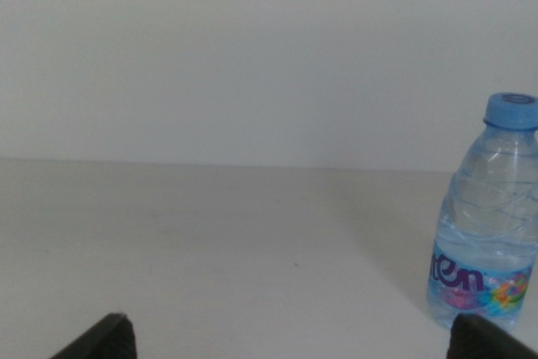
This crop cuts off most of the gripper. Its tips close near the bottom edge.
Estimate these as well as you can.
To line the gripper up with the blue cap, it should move 13.6 cm right and 1.8 cm up.
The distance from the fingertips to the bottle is 24.8 cm.
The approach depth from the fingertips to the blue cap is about 20.4 cm.
